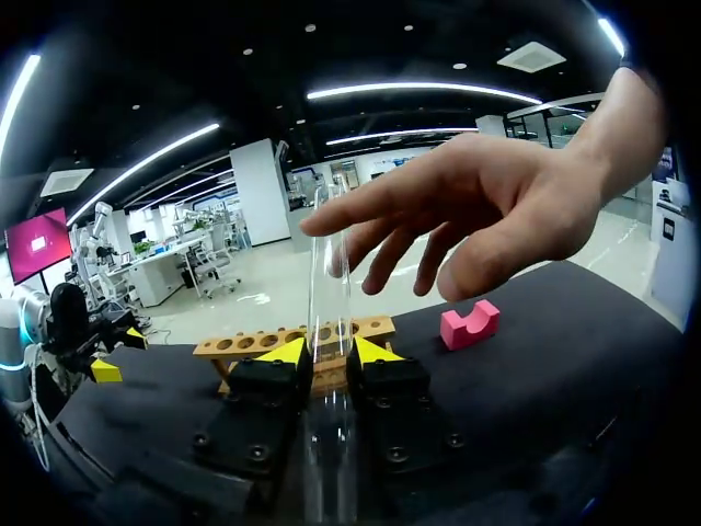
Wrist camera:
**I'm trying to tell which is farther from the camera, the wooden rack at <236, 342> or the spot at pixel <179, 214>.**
spot at pixel <179, 214>

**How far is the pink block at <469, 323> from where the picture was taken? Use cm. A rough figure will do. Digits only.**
27

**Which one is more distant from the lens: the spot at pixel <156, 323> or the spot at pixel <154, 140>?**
spot at pixel <154, 140>

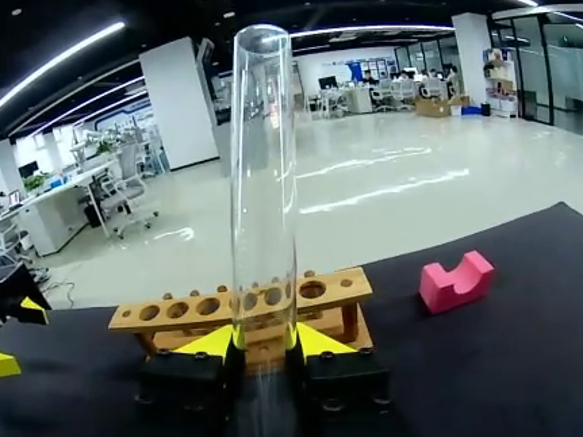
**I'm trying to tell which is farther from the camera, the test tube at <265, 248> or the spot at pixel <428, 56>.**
spot at pixel <428, 56>

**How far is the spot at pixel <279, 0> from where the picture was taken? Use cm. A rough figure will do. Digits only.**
363

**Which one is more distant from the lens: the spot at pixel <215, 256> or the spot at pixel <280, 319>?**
spot at pixel <215, 256>

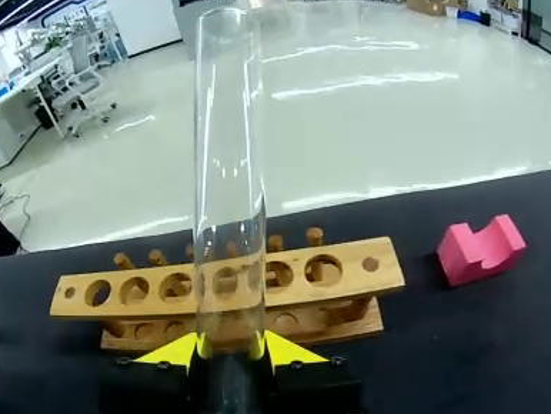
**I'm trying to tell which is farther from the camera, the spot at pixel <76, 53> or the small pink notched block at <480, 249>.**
spot at pixel <76, 53>

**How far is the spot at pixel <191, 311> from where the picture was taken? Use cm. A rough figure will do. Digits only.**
16

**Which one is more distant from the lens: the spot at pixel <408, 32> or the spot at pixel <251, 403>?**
spot at pixel <408, 32>

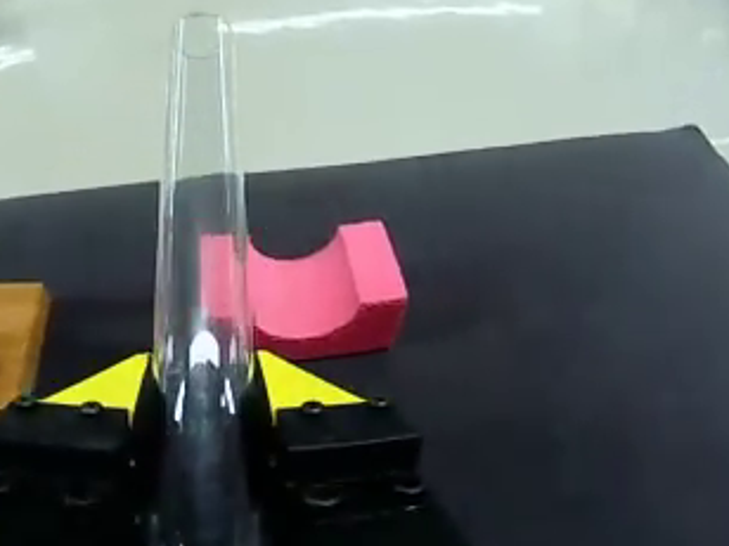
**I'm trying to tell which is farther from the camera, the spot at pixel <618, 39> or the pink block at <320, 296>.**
spot at pixel <618, 39>

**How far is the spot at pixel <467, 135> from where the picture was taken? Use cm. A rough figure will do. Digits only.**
175

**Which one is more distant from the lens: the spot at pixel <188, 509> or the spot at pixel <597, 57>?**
spot at pixel <597, 57>

